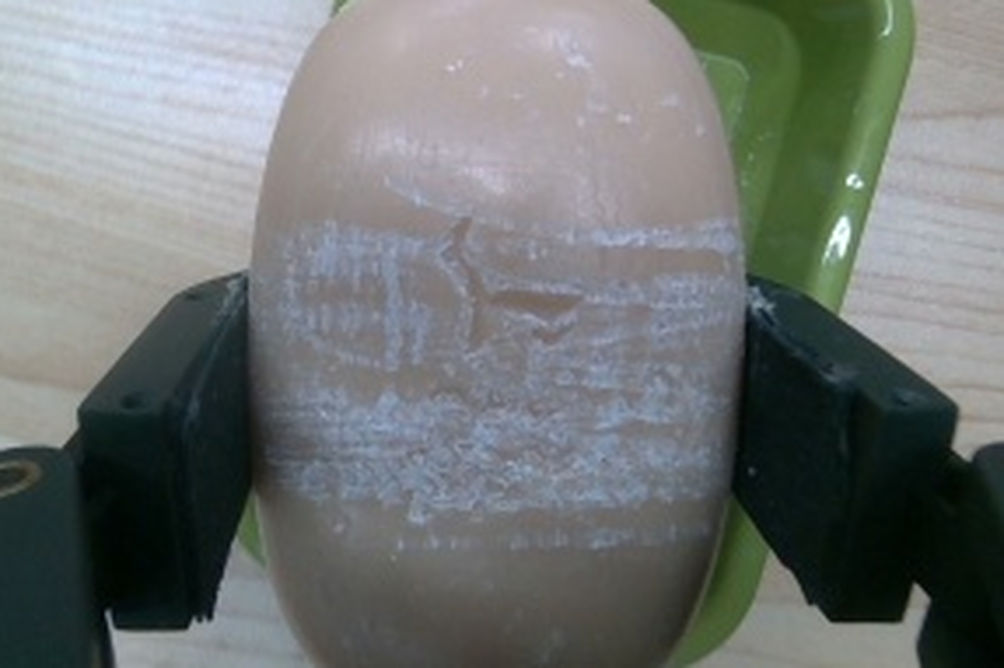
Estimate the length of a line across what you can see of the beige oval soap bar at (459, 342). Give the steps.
True span ≈ 4.8 cm
Edge pixels: (253, 342), (739, 342)
Apparent span = 739 - 253 = 486 px
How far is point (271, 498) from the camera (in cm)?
7.8
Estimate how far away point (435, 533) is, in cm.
6.9
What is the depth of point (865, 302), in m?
0.157
